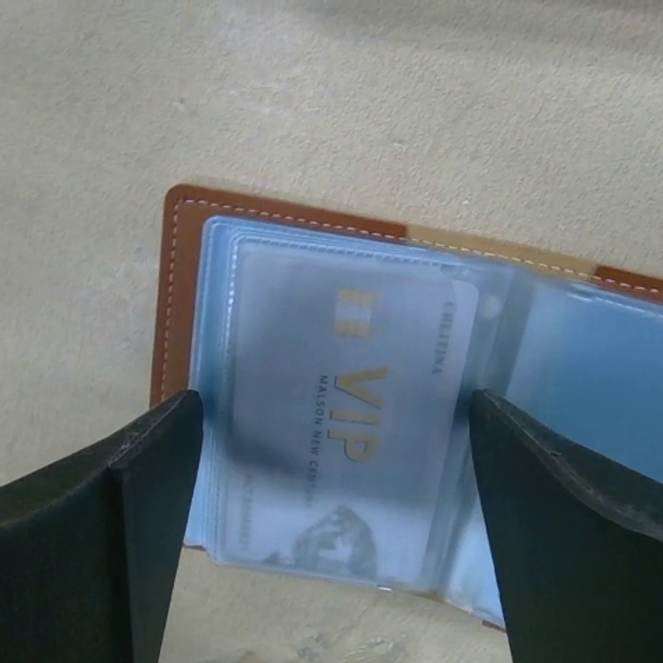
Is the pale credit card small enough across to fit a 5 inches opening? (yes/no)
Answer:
yes
